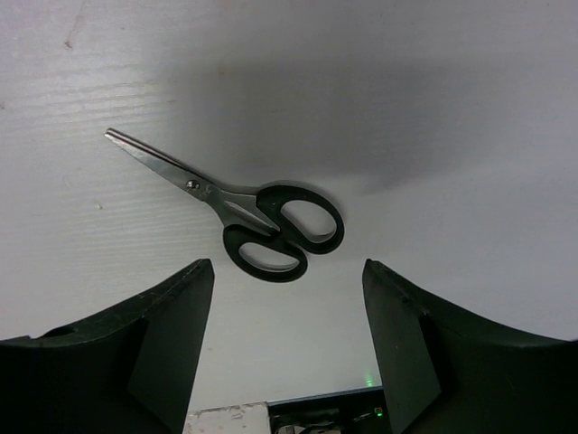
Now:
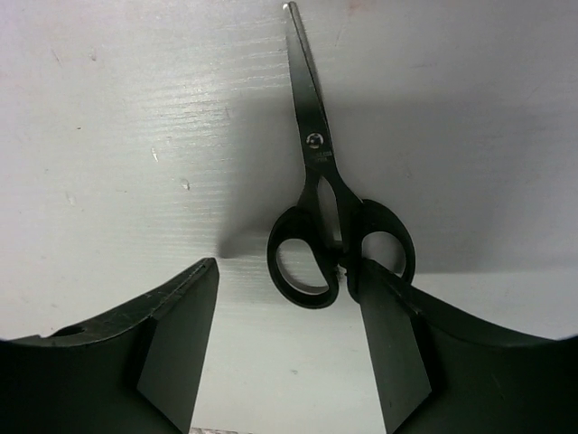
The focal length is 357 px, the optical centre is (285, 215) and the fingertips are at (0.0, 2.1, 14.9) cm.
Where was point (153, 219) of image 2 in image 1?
[68, 236]
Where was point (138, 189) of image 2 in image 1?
[52, 212]
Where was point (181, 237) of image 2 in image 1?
[97, 249]
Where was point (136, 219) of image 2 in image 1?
[52, 237]
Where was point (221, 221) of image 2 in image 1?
[134, 232]
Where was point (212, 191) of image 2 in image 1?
[122, 208]
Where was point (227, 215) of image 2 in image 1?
[138, 227]
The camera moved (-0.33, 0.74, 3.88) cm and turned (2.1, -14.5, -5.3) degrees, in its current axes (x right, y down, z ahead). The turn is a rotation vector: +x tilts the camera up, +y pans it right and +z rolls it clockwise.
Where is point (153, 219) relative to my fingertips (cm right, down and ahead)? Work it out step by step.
In image 1: (68, 236)
Lens distortion: small
Corrected for the turn = (68, 236) rotated by (-2.1, 14.5, 5.3) degrees = (175, 232)
Disparity in x = 175 - 153 = 22 px
Pixels from centre = 175 - 285 = -110 px
Depth = (focal length · move right - pixels from centre · move ahead) / disparity = (357 · (-0.33) - (-110) · 3.88) / 22 = (-117.81 - (-426.8)) / 22 = 308.99 / 22 = 14.0 cm
Right of the camera = (x - centre x) · depth / focal length = (153 - 285) · 14.0 / 357 = -5.2 cm
Down from the camera = (y - centre y) · depth / focal length = (219 - 215) · 14.0 / 357 = 0.2 cm
From the fingertips = (right, down, depth) - fingertips = (-5.2, 0.2, 14.0) - (0.0, 2.1, 14.9) = (-5.2, -1.9, -0.9) cm
Is that point where the fingertips would close? no
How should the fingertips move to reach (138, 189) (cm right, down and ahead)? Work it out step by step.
In image 1: (52, 212)
Lens distortion: small
Corrected for the turn = (52, 212) rotated by (-2.1, 14.5, 5.3) degrees = (165, 210)
Disparity in x = 165 - 138 = 27 px
Pixels from centre = 165 - 285 = -120 px
Depth = (focal length · move right - pixels from centre · move ahead) / disparity = (357 · (-0.33) - (-120) · 3.88) / 27 = (-117.81 - (-465.6)) / 27 = 347.79 / 27 = 12.9 cm
Right of the camera = (x - centre x) · depth / focal length = (138 - 285) · 12.9 / 357 = -5.3 cm
Down from the camera = (y - centre y) · depth / focal length = (189 - 215) · 12.9 / 357 = -0.9 cm
From the fingertips = (right, down, depth) - fingertips = (-5.3, -0.9, 12.9) - (0.0, 2.1, 14.9) = (-5.3, -3.0, -2.0) cm
Is that point where the fingertips would close? no
